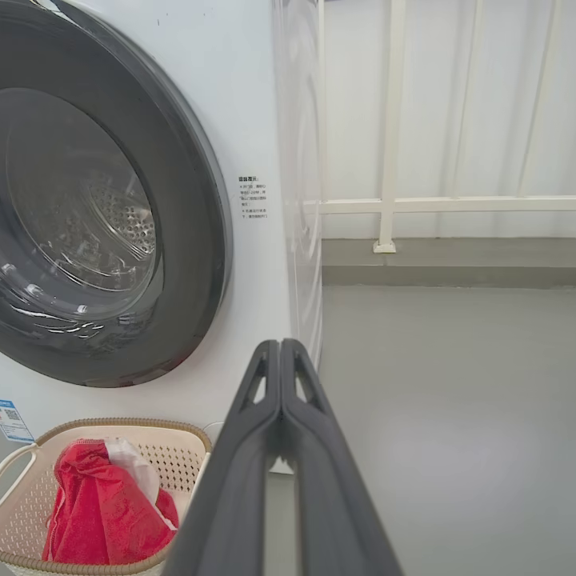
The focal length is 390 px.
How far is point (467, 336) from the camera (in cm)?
96.6
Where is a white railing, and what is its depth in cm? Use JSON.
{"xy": [386, 205], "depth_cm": 124.2}
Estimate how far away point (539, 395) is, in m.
0.753
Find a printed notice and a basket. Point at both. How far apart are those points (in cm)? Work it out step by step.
Printed notice: at (252, 189), depth: about 42.9 cm
Basket: at (174, 445), depth: about 59.8 cm
Offset in the image plane: about 37.0 cm
Depth offset = 59.8 - 42.9 = 16.9 cm
Distance = sqrt(offset in the image plane^2 + depth offset^2) = sqrt(37.0^2 + 16.9^2) = 40.7 cm
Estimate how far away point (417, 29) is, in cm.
109.7
